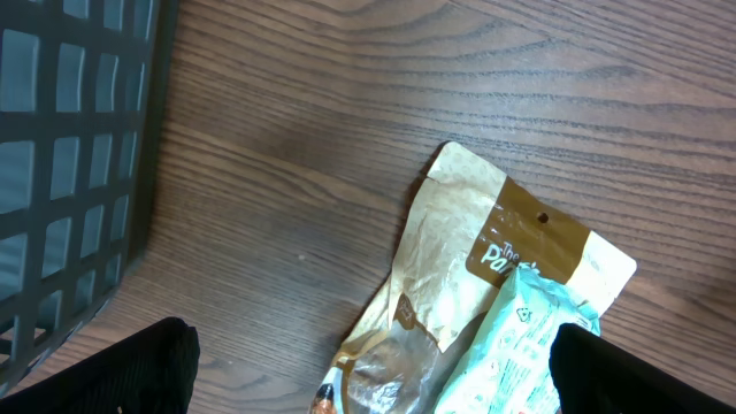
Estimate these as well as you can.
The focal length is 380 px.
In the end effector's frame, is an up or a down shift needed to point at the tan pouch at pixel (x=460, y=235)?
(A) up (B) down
(B) down
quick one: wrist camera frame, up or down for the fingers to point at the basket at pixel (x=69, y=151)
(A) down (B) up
(B) up
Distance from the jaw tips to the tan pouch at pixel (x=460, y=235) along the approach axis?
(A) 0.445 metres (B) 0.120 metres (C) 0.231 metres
(B) 0.120 metres
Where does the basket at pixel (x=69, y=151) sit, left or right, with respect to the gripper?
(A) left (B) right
(A) left
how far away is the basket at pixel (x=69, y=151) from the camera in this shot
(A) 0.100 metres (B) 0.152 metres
(B) 0.152 metres
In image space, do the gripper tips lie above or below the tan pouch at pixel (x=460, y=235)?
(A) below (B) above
(A) below
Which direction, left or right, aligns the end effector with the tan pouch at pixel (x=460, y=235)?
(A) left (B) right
(B) right
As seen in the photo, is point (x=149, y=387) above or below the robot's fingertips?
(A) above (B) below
(B) below
